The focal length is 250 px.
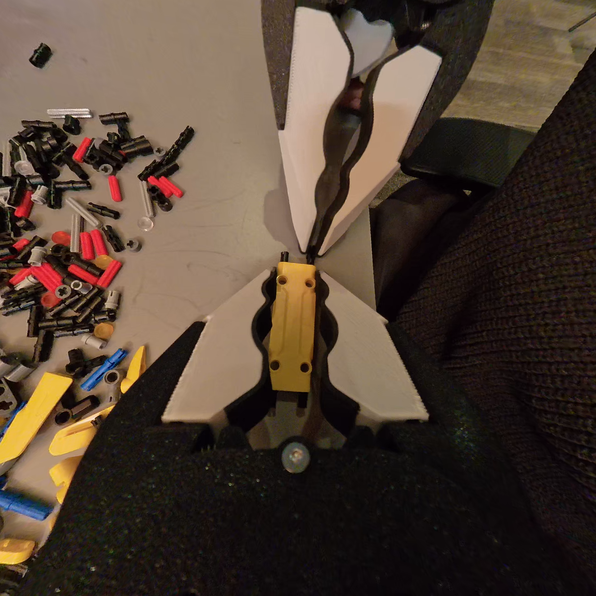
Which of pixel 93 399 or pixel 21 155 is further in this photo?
pixel 21 155

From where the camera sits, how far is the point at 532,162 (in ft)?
0.457

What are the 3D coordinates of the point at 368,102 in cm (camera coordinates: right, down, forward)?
(3.2, -8.9, 11.3)

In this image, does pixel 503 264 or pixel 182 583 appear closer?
pixel 182 583

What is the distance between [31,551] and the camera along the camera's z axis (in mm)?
107

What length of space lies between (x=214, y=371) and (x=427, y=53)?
15.1 cm

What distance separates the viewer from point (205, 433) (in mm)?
61

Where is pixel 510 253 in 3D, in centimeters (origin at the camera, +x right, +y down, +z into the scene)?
(11.8, -2.5, 13.9)

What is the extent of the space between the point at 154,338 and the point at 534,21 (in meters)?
2.567

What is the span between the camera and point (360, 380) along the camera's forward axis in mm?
73

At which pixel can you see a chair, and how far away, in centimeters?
[467,148], 28.3 centimeters

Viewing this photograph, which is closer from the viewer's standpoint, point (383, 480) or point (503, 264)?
point (383, 480)

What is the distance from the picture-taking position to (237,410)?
6.6cm

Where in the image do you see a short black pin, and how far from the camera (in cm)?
(284, 256), 15.3 cm

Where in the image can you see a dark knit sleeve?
(499, 290)

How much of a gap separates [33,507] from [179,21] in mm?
312

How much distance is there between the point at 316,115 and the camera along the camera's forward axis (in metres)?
0.114

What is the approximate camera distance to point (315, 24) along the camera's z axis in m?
0.099

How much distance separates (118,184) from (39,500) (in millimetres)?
165

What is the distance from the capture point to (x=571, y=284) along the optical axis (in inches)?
4.51
